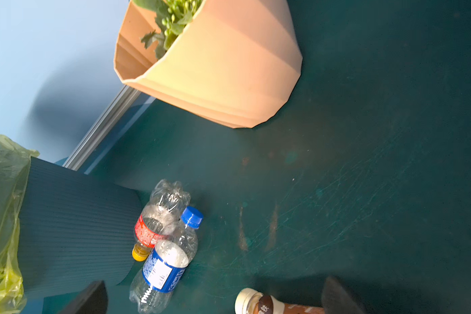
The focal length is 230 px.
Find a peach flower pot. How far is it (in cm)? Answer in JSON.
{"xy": [226, 73], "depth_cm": 22.3}
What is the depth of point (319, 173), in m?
0.257
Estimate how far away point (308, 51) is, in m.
0.308
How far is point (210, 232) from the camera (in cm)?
34.3
